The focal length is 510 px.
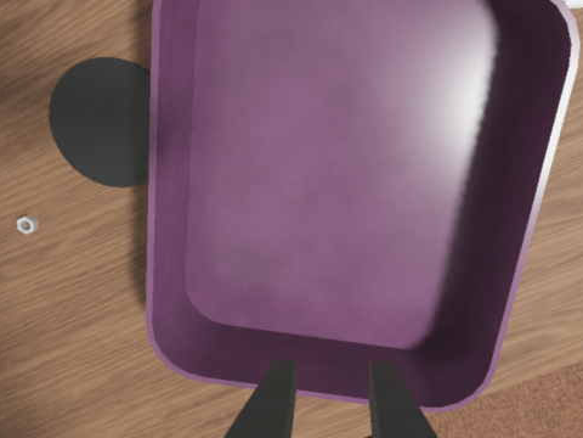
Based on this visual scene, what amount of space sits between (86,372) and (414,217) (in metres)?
0.32

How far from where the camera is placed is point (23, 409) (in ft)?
1.61

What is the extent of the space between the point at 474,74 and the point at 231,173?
19.1 centimetres

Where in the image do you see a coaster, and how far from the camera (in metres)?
(103, 121), 0.393 metres

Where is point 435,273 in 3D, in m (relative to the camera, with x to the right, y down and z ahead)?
(0.115, 0.043, 0.402)

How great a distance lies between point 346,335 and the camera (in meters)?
0.43

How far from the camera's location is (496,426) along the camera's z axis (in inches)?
51.41

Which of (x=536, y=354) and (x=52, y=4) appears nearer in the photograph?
(x=52, y=4)

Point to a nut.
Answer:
[24, 226]

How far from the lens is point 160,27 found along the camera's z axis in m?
0.30

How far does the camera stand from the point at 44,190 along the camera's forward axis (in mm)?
420

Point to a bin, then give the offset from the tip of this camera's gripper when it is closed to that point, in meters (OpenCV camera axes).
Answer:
(347, 186), offset (0.033, -0.063, 0.263)

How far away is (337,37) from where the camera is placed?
14.03 inches

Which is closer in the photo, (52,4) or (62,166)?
(52,4)

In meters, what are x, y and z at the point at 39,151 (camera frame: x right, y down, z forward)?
(-0.193, -0.052, 0.410)

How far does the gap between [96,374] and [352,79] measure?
337mm

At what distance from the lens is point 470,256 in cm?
39.4

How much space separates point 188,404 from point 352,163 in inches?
10.40

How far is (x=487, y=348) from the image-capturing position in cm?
35.0
